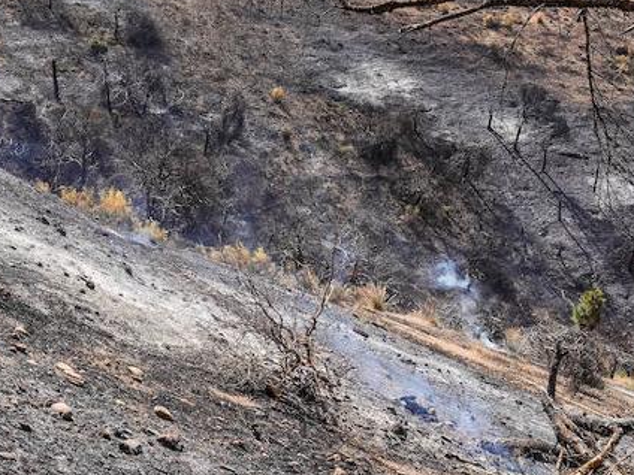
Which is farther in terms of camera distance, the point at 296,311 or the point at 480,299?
the point at 480,299

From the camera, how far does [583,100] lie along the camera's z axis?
3355cm

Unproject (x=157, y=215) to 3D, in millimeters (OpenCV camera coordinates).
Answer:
(-4250, -556, 24697)

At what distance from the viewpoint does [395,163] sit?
31245 millimetres

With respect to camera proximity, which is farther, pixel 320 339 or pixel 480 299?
pixel 480 299

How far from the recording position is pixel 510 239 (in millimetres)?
29615

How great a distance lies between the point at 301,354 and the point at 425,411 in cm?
181

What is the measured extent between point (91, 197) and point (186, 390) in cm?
1335

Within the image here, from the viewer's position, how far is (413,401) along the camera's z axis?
1107cm

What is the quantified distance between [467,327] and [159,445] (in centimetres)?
1882

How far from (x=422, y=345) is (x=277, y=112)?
18463 mm

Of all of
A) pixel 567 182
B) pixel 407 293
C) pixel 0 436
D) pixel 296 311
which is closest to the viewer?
pixel 0 436

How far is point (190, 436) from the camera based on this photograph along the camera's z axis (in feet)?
23.3

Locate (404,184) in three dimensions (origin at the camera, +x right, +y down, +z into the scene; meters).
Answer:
(2.53, -1.73, 30.54)

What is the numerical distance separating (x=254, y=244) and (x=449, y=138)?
9148 mm

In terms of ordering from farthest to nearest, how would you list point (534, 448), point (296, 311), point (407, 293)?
point (407, 293)
point (296, 311)
point (534, 448)

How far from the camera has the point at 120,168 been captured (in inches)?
1055

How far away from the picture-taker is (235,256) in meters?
19.5

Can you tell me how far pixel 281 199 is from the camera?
28.6 meters

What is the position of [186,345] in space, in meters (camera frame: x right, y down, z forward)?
(-1.35, 1.10, 9.60)

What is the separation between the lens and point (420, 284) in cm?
2701

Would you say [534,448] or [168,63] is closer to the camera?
[534,448]

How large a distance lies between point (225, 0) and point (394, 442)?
31.9 m
